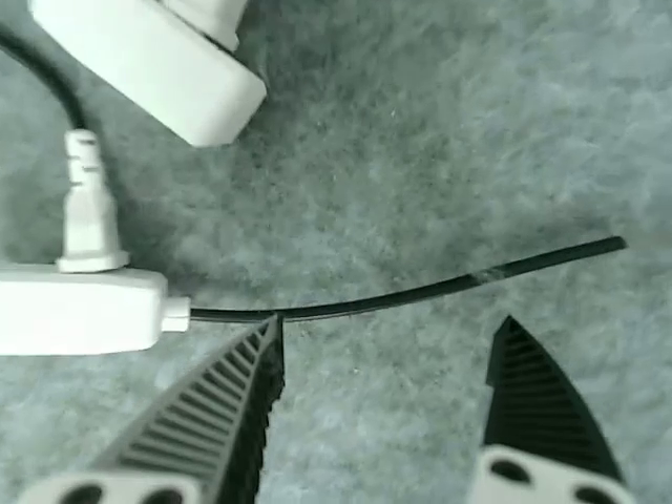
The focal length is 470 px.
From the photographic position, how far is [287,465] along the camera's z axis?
0.168 m

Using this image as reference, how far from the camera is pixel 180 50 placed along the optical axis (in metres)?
0.104

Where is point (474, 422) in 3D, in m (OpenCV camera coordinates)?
(0.048, 0.058, 0.163)

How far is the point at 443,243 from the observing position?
0.144 metres

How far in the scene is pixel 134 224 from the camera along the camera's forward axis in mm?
143

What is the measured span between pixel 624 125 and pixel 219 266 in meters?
0.125

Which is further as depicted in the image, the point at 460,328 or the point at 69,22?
the point at 460,328

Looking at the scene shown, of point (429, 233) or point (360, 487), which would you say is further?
point (360, 487)

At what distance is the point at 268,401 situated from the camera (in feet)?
0.346

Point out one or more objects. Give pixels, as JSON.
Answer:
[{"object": "black cable", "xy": [419, 294]}]

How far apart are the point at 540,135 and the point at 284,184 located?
0.075 m

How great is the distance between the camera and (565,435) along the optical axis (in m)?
0.085

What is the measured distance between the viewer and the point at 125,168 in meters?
0.139

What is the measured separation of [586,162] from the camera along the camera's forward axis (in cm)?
13.7

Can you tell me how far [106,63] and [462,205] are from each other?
0.326ft

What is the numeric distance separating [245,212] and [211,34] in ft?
0.168

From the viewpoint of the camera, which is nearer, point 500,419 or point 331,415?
point 500,419

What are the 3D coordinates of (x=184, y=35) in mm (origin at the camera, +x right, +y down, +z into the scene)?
(-33, -48, 105)
